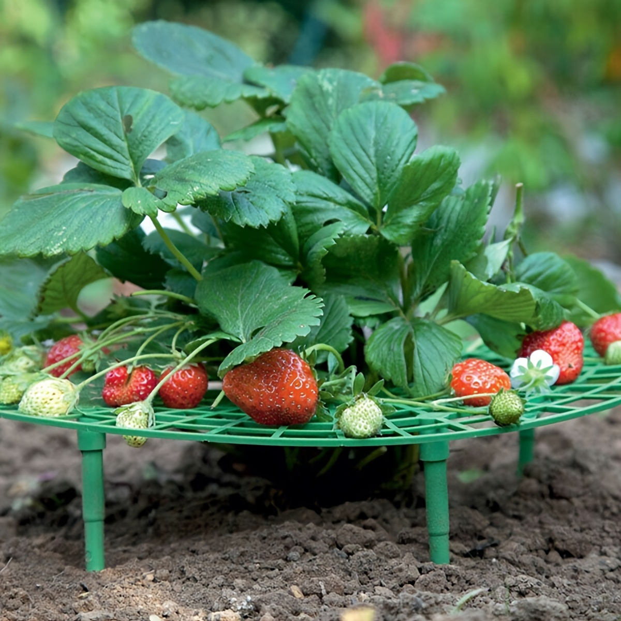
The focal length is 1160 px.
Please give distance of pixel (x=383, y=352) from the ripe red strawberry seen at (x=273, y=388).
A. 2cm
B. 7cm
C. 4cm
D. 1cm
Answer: B. 7cm
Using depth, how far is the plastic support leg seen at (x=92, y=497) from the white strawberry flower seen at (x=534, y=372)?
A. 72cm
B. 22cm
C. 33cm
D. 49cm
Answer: B. 22cm
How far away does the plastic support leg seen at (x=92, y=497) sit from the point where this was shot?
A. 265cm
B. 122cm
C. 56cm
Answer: C. 56cm
